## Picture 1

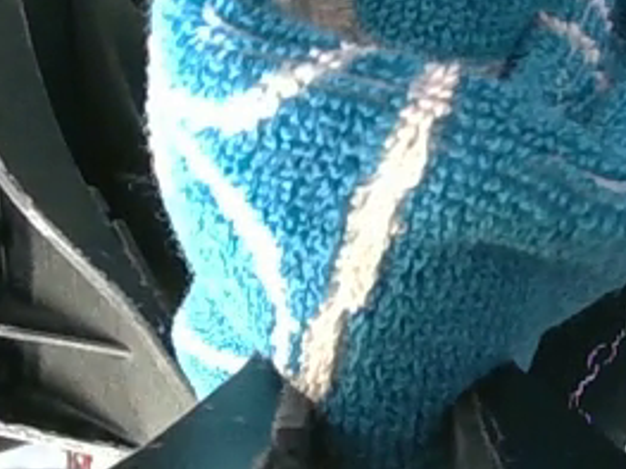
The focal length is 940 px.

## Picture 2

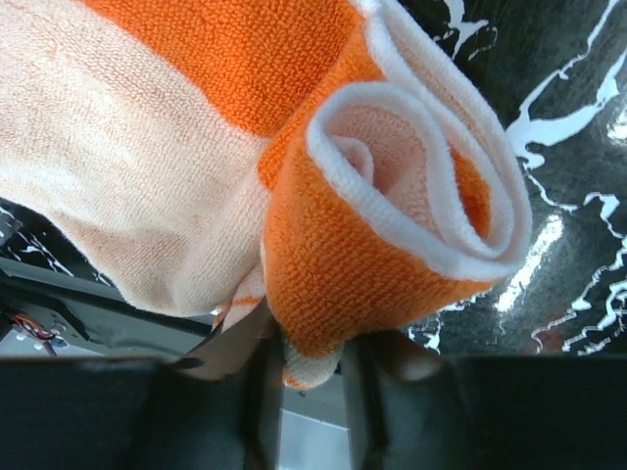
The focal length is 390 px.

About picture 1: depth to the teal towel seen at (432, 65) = 9.8 centimetres
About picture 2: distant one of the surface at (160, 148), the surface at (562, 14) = the surface at (160, 148)
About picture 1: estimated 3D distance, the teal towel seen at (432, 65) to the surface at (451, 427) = 4.0 centimetres
